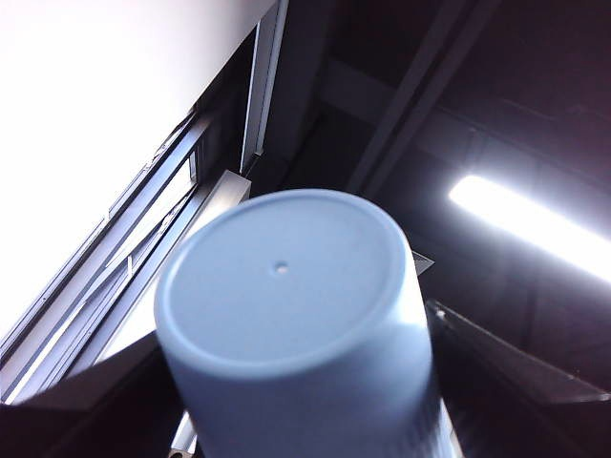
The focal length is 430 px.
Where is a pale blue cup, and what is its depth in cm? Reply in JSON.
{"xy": [285, 278], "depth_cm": 9.1}
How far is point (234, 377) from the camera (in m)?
0.08
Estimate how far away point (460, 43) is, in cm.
211.3
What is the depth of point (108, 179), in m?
1.50
